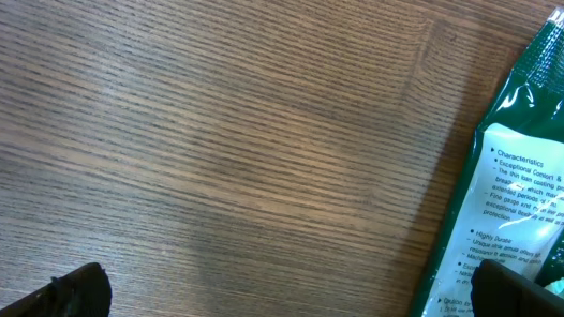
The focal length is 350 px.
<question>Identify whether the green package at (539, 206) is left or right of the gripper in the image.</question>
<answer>Right.</answer>
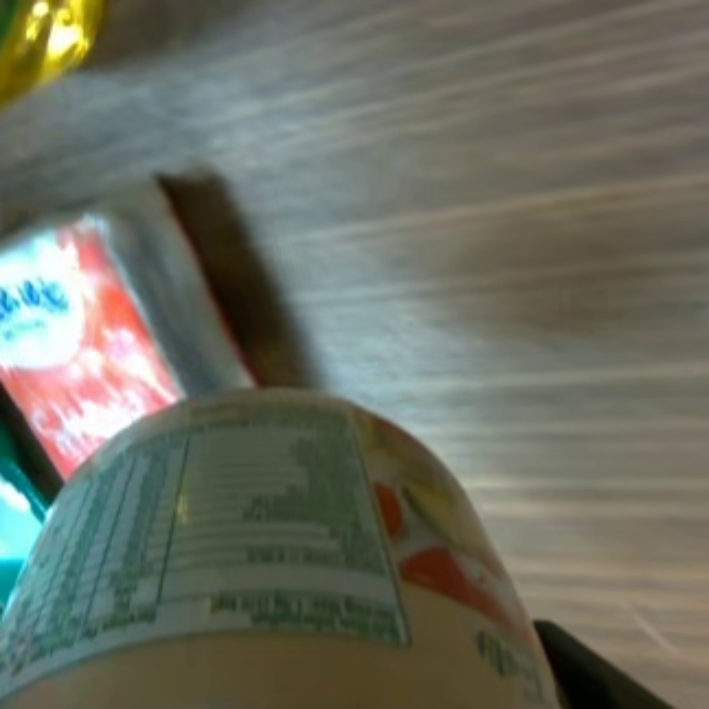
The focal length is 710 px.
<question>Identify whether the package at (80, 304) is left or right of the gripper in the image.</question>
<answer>Left.</answer>
